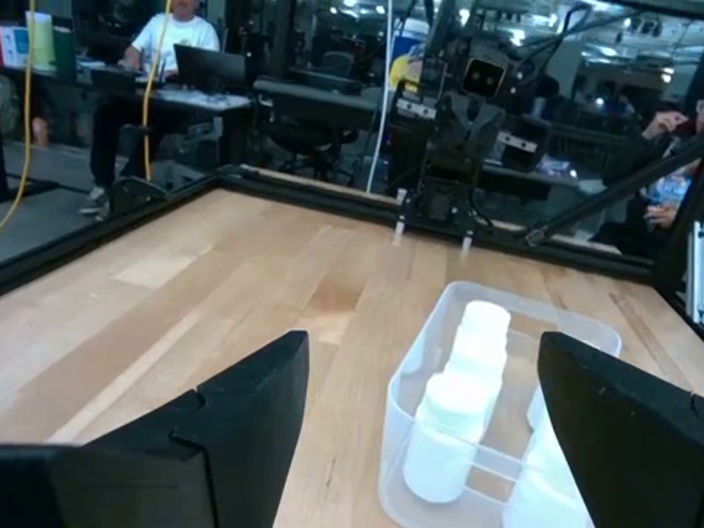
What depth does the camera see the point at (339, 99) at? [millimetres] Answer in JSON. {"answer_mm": 1124}
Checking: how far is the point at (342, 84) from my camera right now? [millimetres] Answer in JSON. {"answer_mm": 1207}
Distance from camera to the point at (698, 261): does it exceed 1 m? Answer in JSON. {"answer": false}
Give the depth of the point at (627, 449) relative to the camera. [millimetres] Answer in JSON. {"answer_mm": 71}
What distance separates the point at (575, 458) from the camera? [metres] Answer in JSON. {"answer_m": 0.087}
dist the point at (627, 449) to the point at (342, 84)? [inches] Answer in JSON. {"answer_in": 48.7}
